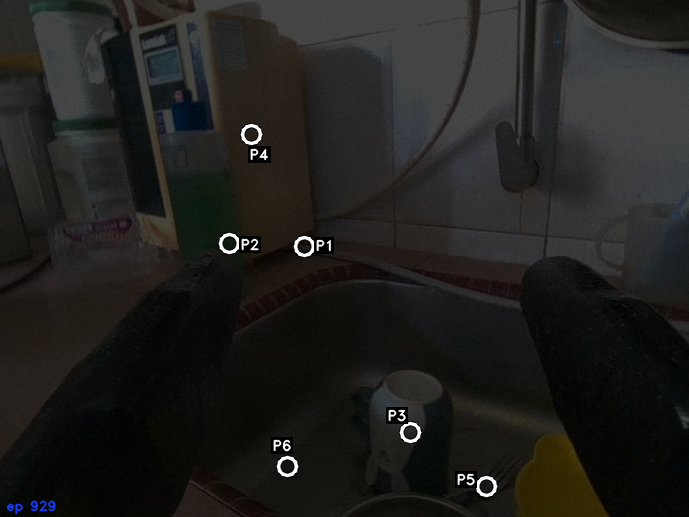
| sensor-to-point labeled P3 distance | 14.6 inches. |
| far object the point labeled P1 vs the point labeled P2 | The point labeled P1. |
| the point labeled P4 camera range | 19.6 inches. |
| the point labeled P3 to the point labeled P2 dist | 9.6 inches. |
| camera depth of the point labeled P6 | 17.0 inches. |
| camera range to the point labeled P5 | 15.6 inches. |
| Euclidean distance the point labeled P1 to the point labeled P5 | 13.8 inches. |
